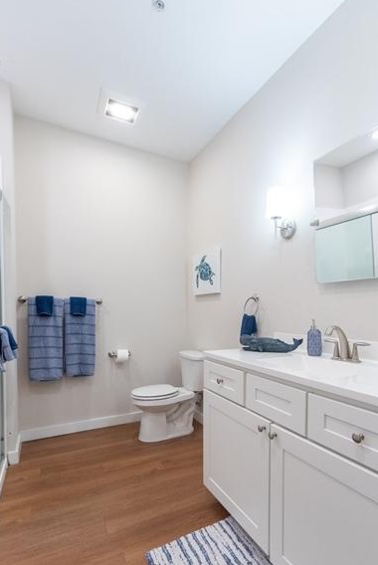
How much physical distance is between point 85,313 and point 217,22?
7.01 feet

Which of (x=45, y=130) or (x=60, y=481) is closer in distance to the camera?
(x=60, y=481)

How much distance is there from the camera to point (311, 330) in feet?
4.95

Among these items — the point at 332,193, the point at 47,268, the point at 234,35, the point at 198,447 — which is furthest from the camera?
the point at 47,268

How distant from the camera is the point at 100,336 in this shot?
2.81 m

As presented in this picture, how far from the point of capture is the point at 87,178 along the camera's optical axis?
2898 millimetres

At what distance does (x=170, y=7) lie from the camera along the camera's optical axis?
5.84 feet

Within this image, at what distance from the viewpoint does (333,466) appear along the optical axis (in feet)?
2.69

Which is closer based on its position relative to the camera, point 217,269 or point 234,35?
point 234,35

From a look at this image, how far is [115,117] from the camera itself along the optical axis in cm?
269

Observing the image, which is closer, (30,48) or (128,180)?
(30,48)

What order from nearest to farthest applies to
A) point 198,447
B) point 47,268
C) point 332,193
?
point 332,193, point 198,447, point 47,268

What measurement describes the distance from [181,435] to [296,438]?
5.77ft

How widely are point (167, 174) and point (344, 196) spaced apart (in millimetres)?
2060

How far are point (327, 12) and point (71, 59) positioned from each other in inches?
59.5

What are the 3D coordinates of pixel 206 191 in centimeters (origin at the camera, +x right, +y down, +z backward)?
(18, -81, -295)

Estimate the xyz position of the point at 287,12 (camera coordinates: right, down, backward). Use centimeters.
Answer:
(53, -139, -175)

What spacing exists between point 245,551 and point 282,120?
2366mm

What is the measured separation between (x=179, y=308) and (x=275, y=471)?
7.21ft

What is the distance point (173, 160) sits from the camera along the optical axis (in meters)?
3.29

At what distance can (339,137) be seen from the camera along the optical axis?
1.60 m

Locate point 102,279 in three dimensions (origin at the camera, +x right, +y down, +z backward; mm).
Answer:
(-766, -5, -2863)

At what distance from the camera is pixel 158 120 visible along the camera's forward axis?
2.69 meters
